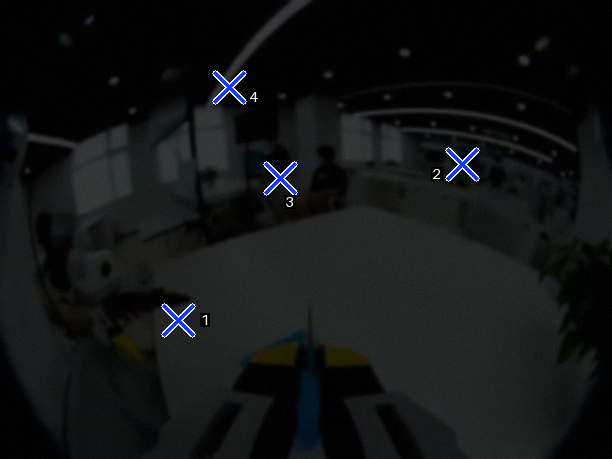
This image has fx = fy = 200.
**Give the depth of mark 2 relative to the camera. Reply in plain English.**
The distance from the camera to mark 2 is 3.65 metres.

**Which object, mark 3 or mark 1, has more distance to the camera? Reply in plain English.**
Looking at mark 3 and mark 1, the one further back is mark 3.

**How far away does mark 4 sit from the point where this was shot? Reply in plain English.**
Judging by eye, mark 4 is 2.70 metres from the camera.

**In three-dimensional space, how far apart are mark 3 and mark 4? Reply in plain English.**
Measured point to point, mark 3 and mark 4 are 2.39 metres apart.

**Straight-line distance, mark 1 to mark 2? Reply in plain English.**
The distance of mark 1 from mark 2 is about 5.68 metres.

